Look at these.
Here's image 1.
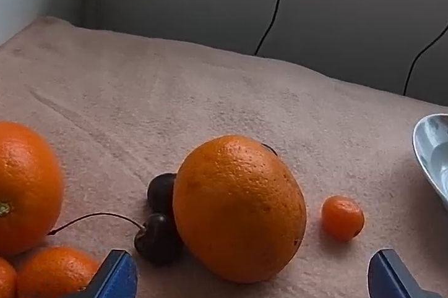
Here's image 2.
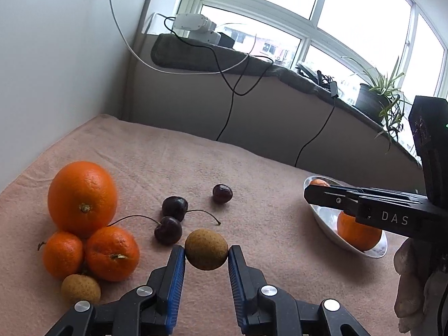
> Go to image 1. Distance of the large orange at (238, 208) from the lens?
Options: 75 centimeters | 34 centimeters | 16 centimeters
16 centimeters
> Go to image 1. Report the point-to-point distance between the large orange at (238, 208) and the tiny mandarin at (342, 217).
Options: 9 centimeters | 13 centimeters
9 centimeters
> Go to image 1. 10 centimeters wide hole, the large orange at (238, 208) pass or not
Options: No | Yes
Yes
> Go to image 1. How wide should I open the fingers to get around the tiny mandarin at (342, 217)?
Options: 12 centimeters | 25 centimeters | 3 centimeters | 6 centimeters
3 centimeters
